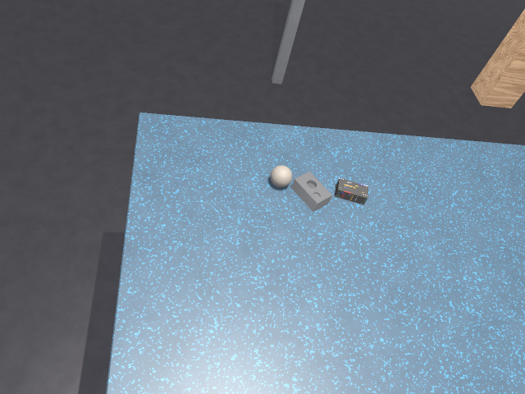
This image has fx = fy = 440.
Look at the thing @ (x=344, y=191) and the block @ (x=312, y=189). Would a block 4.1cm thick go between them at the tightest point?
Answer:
No.
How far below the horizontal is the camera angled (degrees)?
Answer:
50 degrees.
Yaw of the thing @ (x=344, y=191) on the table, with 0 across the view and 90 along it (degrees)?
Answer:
12 degrees.
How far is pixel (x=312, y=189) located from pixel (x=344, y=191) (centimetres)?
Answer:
6.8cm.
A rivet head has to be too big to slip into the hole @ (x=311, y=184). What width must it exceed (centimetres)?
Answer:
2.0cm.
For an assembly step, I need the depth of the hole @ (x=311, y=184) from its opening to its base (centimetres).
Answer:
0.9cm.
